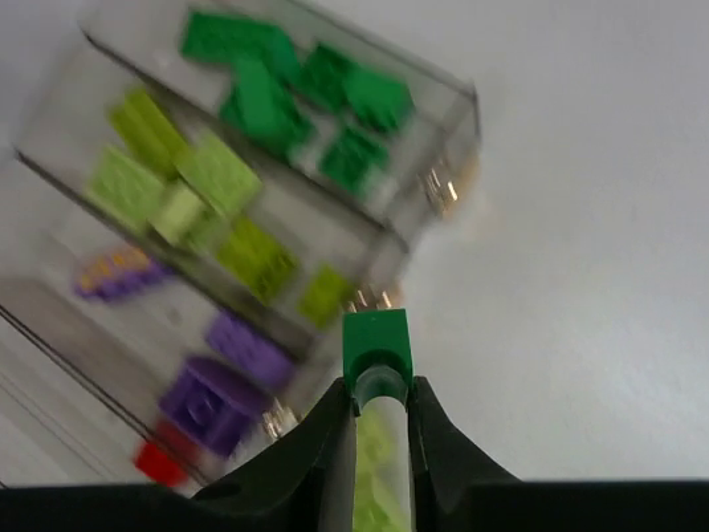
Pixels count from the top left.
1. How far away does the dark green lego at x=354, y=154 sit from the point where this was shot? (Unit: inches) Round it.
about 12 in
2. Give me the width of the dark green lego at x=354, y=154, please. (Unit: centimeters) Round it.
about 3 cm
